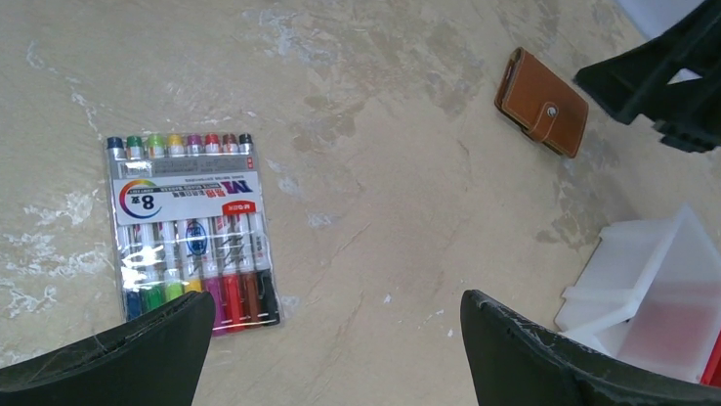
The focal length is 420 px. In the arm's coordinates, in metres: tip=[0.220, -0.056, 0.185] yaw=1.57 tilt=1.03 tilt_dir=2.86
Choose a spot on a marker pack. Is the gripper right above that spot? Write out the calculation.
Marker pack: at (190, 232)
Spot straight below the gripper: (248, 294)
Gap right in the picture: about -0.040 m
Gap up in the picture: about 0.041 m
Picture right, in the arm's axes = (cos(yaw), sin(yaw)) = (cos(1.57), sin(1.57)) = (0.001, 1.000)
Picture up, in the arm's axes = (-sin(yaw), cos(yaw)) = (-1.000, 0.001)
Move = gap right * picture right + gap up * picture up = -0.040 * (0.001, 1.000) + 0.041 * (-1.000, 0.001) = (-0.041, -0.040) m
New position = tip + move = (0.220, -0.056) + (-0.041, -0.040) = (0.179, -0.096) m
Distance to move = sqrt((-0.041)^2 + (-0.040)^2) = 0.057 m
Lined up (within 0.02 m)? 0.057 >= 0.02, so no
